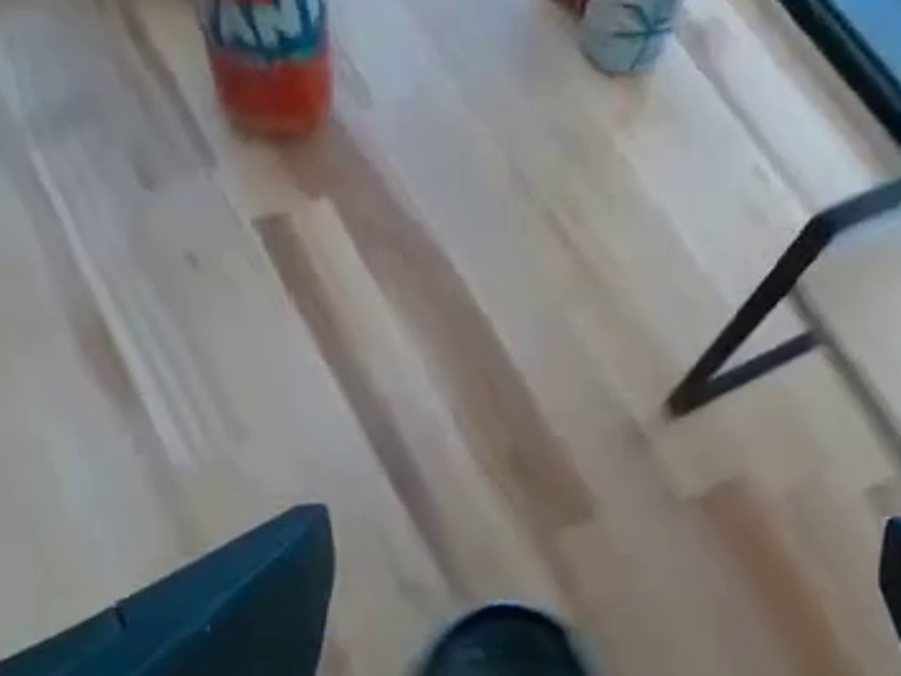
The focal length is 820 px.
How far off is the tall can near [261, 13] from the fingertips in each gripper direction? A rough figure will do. 15 cm left, then 9 cm up, then 33 cm forward
